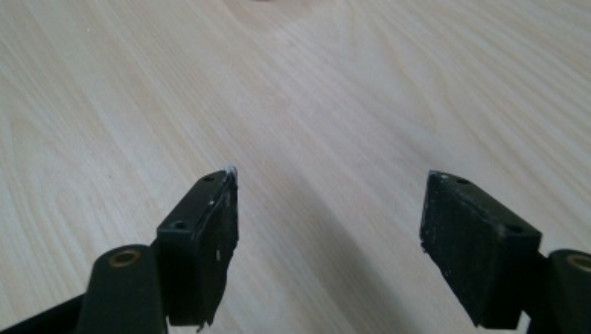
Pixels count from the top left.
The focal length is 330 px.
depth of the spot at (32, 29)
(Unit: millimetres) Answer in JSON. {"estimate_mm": 197}
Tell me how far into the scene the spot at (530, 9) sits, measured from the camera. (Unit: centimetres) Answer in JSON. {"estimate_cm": 18.7}
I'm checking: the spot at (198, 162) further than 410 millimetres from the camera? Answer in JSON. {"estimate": false}
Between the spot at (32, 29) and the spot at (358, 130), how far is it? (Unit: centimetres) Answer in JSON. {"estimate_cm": 20.1}
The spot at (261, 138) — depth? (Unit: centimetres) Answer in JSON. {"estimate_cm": 17.0}
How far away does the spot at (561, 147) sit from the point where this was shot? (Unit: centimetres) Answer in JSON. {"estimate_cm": 16.3}
